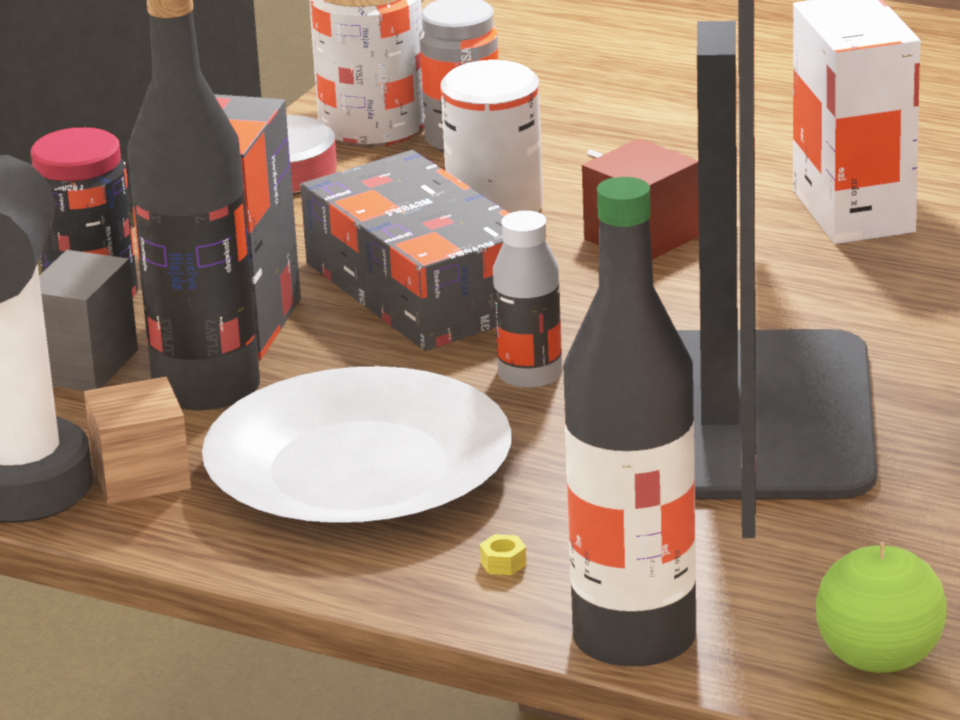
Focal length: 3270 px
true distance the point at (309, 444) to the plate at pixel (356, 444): 0.03 m
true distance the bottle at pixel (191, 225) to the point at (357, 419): 0.18 m
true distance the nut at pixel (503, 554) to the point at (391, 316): 0.34 m
